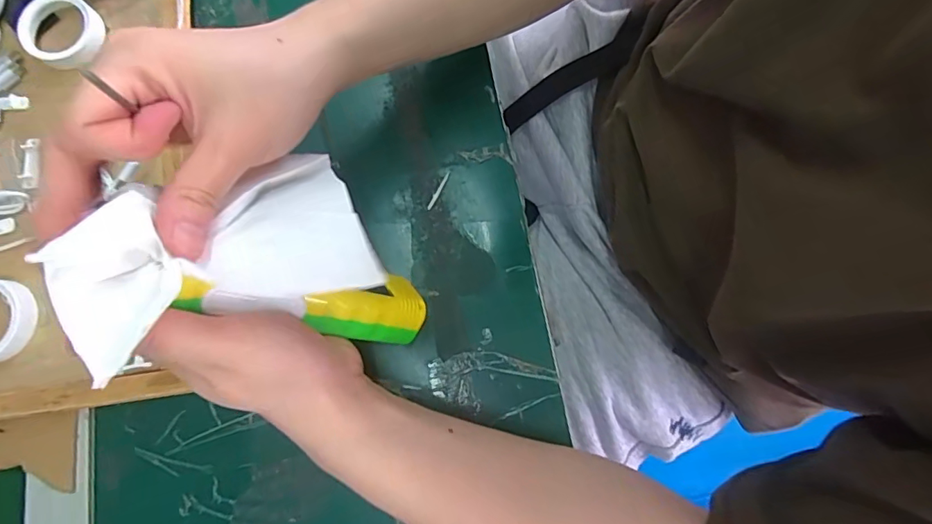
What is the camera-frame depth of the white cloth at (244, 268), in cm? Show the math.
Edge pixels: (53, 311), (352, 204)
Actual size parallel to the image plane ~ 13.2 cm
Size in pixels = sqrt((352 - 53)**2 + (311 - 204)**2) = 318 px
Focal length ~ 490 px
Distance = focal length * actual size / size in pixels = 490 * 13.2 / 318 = 20.3 cm
